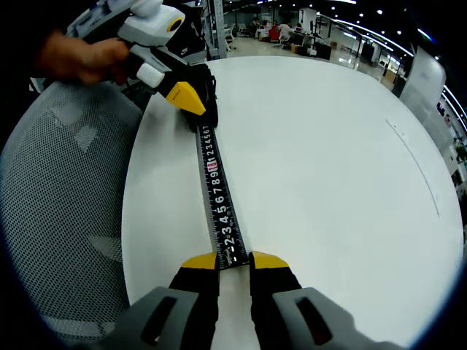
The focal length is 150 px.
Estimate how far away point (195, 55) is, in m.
0.71
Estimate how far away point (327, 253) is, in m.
0.12
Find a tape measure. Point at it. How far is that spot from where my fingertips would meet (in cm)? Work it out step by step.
Where the fingertips would meet: at (239, 250), depth ≈ 12.5 cm
Tape measure: at (222, 222), depth ≈ 12.6 cm
Forward = object depth - fingertip depth = 12.6 - 12.5 = 0.1 cm
Right of the fingertips ≈ -1.4 cm
Down from the fingertips ≈ -2.6 cm
Straight-line distance = sqrt(forward^2 + right^2 + down^2) = sqrt(0.1^2 + (-1.4)^2 + (-2.6)^2) = 3.0 cm
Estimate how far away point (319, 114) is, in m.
0.23
